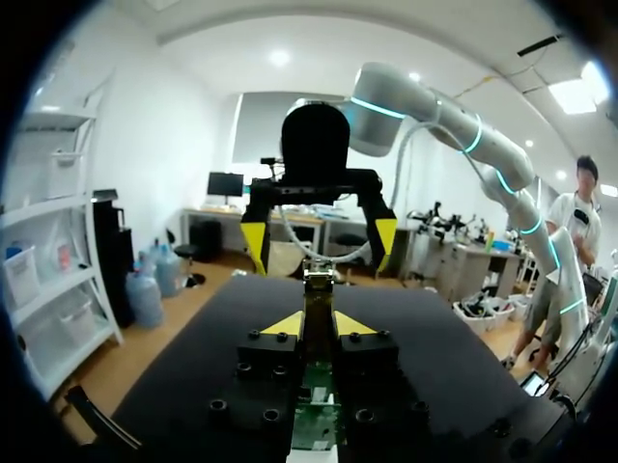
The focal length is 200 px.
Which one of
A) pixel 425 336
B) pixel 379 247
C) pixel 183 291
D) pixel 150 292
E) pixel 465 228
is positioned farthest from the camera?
pixel 465 228

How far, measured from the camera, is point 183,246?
1807 mm

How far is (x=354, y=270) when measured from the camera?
109.32 inches

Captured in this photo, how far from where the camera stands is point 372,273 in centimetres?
274.8

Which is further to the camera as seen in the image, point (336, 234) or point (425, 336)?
point (336, 234)

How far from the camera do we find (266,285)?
0.584 m

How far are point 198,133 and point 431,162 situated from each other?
340.9cm

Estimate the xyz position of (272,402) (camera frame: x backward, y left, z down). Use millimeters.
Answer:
(-52, 16, 58)

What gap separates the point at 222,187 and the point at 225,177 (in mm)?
158

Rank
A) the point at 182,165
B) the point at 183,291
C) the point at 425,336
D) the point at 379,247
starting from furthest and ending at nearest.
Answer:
the point at 182,165
the point at 183,291
the point at 425,336
the point at 379,247

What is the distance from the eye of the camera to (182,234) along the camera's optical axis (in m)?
2.191

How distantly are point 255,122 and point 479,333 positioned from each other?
151.04 inches

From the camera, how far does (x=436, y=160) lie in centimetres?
253.6

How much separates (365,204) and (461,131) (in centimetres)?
27.6

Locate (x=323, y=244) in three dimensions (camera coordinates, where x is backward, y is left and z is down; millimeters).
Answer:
(-2485, -63, 98)

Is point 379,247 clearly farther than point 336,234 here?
No

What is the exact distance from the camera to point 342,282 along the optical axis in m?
2.285

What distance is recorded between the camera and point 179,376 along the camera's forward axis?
207 mm

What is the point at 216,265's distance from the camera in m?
2.390

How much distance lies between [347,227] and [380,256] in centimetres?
249.7

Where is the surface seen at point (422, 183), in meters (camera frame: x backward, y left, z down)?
(-2.716, -1.573, -0.793)

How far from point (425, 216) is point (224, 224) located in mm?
2762
